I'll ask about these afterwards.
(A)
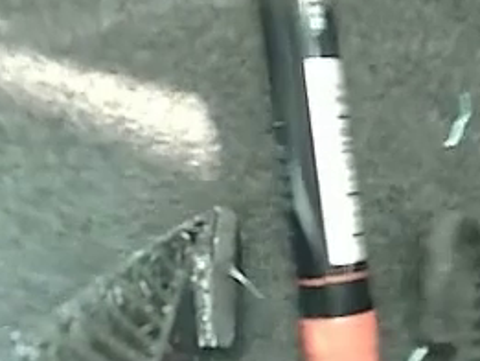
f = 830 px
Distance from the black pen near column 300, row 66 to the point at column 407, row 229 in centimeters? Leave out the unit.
3.3
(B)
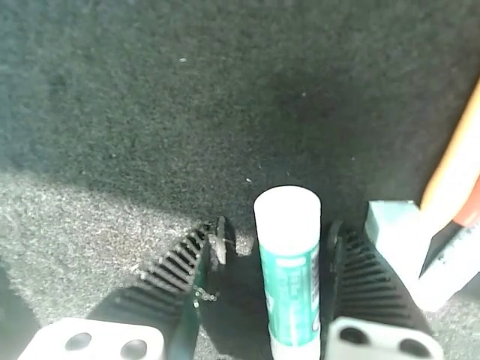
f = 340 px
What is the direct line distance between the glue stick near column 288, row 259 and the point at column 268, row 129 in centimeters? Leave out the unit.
4.1
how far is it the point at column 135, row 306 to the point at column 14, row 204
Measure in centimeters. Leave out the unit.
7.0
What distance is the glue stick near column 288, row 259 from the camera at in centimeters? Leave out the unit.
10.5
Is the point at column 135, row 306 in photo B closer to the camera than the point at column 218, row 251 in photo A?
yep
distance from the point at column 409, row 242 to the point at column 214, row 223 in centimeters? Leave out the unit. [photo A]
3.3
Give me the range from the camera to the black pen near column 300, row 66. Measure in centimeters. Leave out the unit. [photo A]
12.5
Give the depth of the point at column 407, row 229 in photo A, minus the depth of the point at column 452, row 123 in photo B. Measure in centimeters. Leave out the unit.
3.7
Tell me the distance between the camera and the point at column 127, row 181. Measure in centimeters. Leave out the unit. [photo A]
13.4
